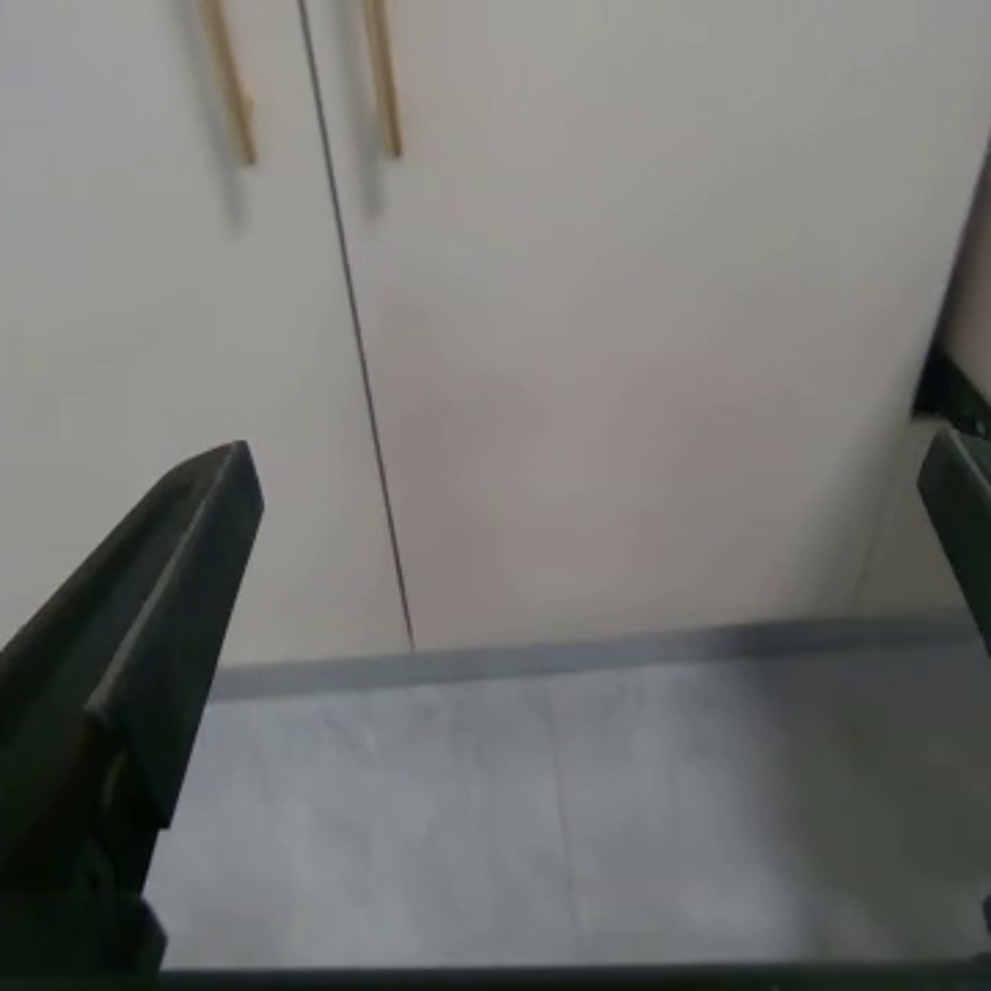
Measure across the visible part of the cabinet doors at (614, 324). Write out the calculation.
Actual size ≈ 38.8 cm
Opposite edges: (361, 324), (929, 324)
Size in the image = 929 - 361 = 568 px
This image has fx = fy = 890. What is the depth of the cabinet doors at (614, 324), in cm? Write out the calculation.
Depth = focal length · actual size / size in the image = 890 · 38.8 / 568 = 60.8 cm
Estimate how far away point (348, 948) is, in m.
0.69
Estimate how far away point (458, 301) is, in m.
0.56
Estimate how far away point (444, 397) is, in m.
0.61
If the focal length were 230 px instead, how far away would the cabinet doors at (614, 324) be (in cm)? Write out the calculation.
Depth = focal length · actual size / size in the image = 230 · 38.8 / 568 = 15.7 cm
